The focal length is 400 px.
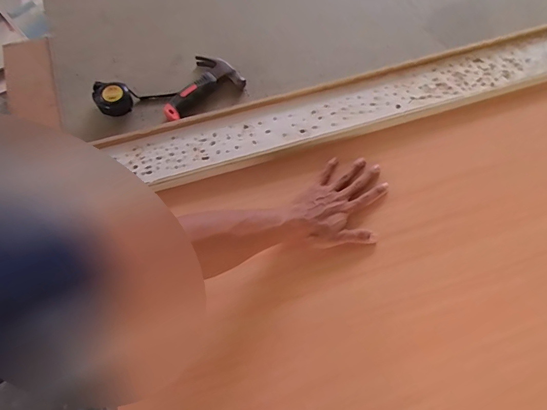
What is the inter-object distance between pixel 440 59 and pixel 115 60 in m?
0.62

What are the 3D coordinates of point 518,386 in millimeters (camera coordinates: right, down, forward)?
(350, 260, 572)

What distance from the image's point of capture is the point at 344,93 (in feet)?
2.40

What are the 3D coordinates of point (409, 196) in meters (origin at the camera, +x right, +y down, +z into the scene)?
(0.233, -0.015, 0.685)

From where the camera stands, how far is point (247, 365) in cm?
58.2

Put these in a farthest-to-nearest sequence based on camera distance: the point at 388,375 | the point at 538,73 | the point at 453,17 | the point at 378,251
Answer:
the point at 453,17
the point at 538,73
the point at 378,251
the point at 388,375

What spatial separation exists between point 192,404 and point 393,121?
1.876ft

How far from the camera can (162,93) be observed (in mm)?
753

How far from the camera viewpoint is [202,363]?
583 mm

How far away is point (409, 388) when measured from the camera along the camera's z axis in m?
0.57

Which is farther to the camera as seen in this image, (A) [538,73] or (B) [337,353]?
(A) [538,73]

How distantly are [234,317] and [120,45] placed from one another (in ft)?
1.90

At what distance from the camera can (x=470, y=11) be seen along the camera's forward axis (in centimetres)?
83.6

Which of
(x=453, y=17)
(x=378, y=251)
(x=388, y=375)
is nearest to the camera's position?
(x=388, y=375)

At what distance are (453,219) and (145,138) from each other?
0.54 meters

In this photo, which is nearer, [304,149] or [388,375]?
[388,375]

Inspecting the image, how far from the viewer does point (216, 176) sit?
0.68 metres

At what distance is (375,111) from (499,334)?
0.42 meters

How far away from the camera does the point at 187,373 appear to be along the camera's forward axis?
22.76 inches

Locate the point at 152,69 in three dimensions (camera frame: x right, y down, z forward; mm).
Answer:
(-232, -260, 768)

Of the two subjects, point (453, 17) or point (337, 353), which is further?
point (453, 17)

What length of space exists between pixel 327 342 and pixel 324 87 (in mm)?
438

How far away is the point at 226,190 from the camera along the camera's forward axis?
683 mm
